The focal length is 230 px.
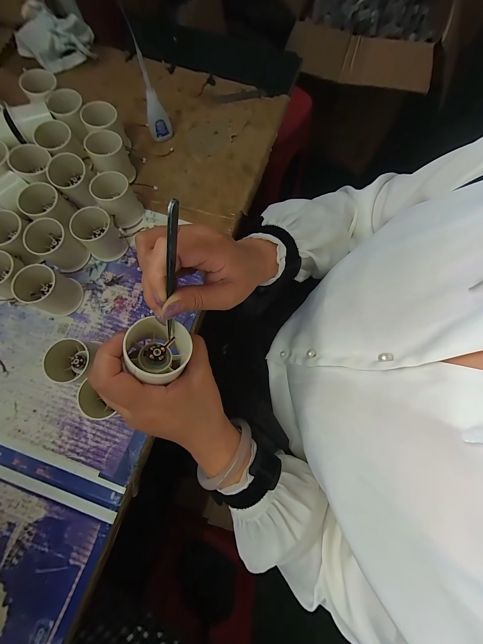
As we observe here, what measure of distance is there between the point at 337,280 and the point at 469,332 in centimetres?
11.2

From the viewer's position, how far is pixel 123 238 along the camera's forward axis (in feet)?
1.094

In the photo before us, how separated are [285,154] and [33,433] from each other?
4.559ft

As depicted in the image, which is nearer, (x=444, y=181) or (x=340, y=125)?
(x=444, y=181)

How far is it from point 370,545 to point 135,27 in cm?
81.2

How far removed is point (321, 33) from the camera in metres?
0.842

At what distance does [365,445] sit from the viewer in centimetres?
18.0

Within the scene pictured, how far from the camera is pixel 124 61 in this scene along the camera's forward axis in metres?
0.434

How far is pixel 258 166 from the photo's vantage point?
38.7 cm

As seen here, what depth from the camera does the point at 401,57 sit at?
776mm

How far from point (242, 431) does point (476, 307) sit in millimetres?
213

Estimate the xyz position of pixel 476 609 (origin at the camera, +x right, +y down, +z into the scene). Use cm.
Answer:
(12.0, 14.7, 12.0)

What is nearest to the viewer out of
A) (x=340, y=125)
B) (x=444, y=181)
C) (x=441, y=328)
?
(x=441, y=328)

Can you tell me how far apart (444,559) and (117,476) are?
1.005 ft

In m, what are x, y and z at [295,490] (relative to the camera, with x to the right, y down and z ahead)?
(0.055, 0.172, 0.239)

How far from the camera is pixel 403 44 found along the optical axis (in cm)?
78.7

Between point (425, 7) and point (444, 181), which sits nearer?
point (444, 181)

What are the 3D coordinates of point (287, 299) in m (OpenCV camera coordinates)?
(0.065, -0.032, 0.331)

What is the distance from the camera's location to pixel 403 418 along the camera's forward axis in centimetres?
16.7

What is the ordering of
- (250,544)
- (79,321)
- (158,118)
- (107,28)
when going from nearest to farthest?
1. (250,544)
2. (79,321)
3. (158,118)
4. (107,28)

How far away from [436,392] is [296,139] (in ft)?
4.121

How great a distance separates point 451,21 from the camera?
31.24 inches

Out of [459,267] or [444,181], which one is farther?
[444,181]
